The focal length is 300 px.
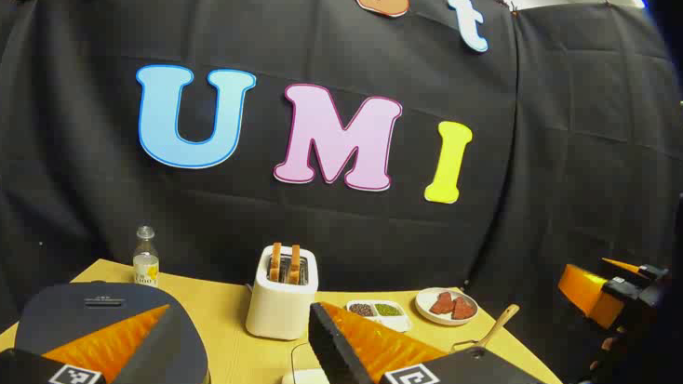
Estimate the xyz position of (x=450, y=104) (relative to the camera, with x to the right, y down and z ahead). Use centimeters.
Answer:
(35.6, -28.7, 84.6)

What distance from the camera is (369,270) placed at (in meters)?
0.844

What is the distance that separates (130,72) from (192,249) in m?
0.585

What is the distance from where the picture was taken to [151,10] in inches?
21.91

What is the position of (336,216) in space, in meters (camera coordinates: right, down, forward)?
(-0.012, 0.073, 0.800)

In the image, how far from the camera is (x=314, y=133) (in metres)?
0.759

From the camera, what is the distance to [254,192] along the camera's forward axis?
736 millimetres

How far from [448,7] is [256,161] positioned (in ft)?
3.073

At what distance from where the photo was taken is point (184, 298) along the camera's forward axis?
58.2 cm

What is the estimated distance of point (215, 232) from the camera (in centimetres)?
71.9

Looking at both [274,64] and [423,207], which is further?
[423,207]

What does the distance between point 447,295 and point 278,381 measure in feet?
1.922

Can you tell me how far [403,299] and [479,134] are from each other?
0.615 meters

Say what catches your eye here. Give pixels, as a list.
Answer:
- closed rice cooker [180, 364]

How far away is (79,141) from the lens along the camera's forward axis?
0.540 m

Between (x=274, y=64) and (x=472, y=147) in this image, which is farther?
(x=472, y=147)

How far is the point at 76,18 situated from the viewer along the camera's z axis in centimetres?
46.2
